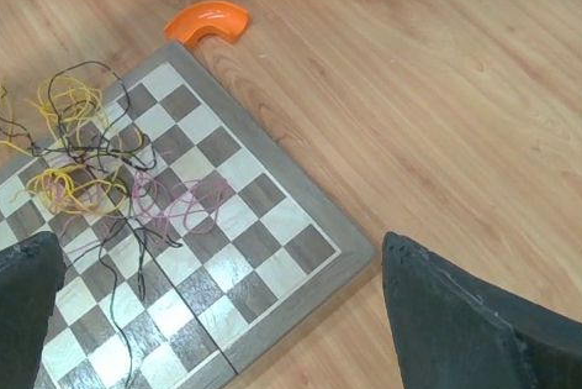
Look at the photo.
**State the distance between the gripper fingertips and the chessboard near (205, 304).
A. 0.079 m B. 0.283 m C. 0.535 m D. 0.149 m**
B

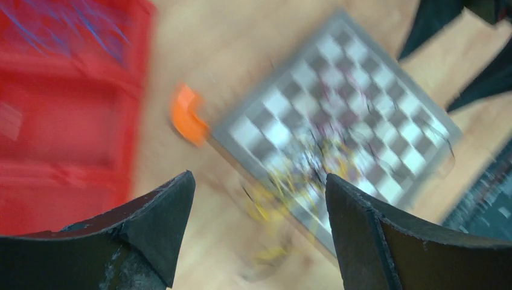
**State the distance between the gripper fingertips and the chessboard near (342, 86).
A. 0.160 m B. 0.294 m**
B

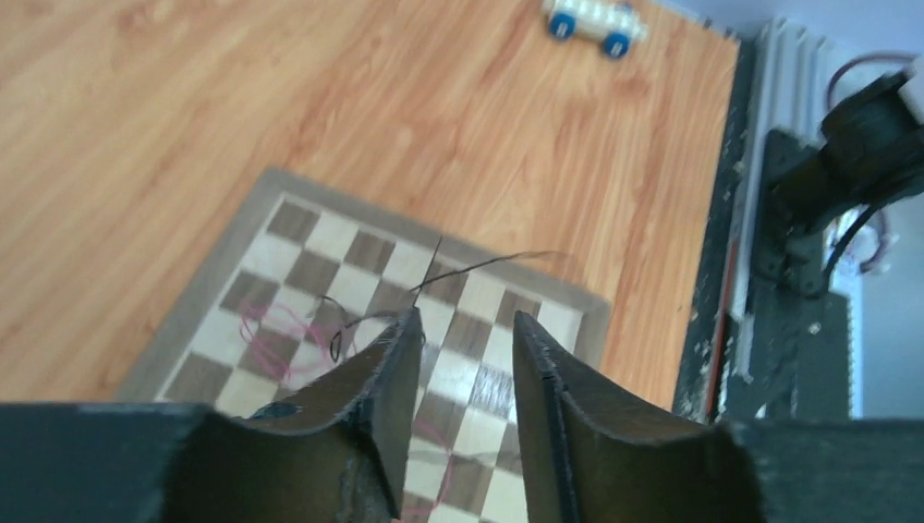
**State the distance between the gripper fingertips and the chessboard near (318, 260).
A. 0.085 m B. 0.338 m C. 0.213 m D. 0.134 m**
C

